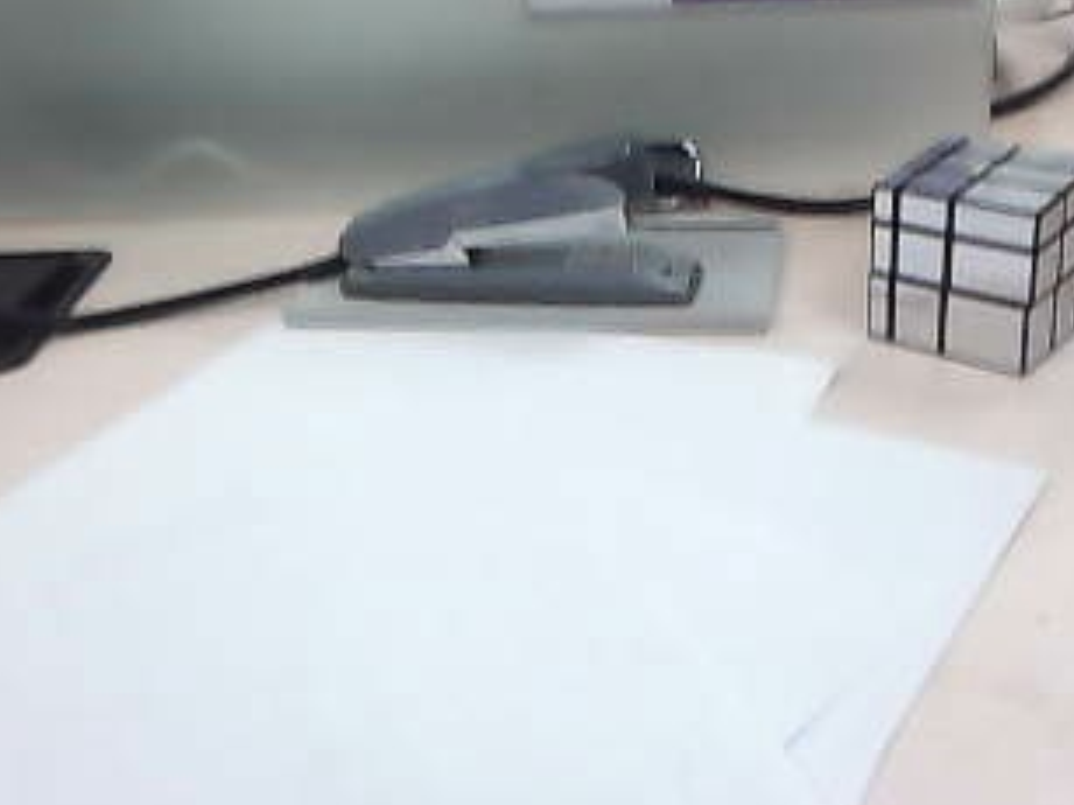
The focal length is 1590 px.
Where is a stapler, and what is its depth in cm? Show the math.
Location: (537, 232)
Edges: (521, 162), (521, 302)
Span in pixels = 302 - 162 = 140 px
Actual span: about 5.4 cm
Depth = focal length * actual span / span in pixels = 1590 * 5.4 / 140 = 61.3 cm
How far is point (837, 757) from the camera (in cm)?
35.8
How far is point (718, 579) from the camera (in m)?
0.424
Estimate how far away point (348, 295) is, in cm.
60.4
